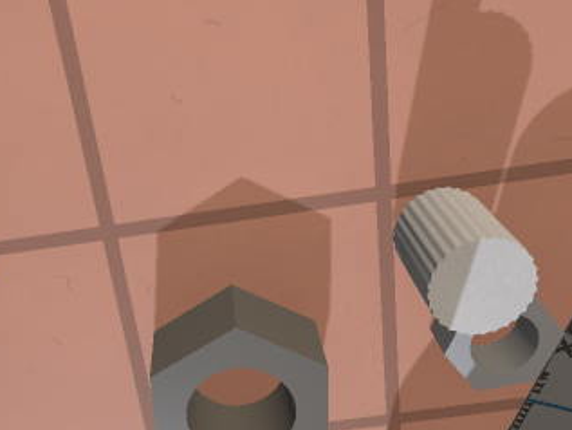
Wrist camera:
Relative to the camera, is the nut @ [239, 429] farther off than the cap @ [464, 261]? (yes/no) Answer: yes
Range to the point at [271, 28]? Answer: approx. 129 mm
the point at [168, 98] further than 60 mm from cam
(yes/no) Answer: yes
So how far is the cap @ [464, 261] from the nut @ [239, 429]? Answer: approx. 58 mm
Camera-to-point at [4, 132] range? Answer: approx. 130 mm
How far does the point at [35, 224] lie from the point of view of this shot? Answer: approx. 137 mm
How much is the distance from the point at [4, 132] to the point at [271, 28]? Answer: approx. 49 mm
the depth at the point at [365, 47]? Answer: approx. 132 mm
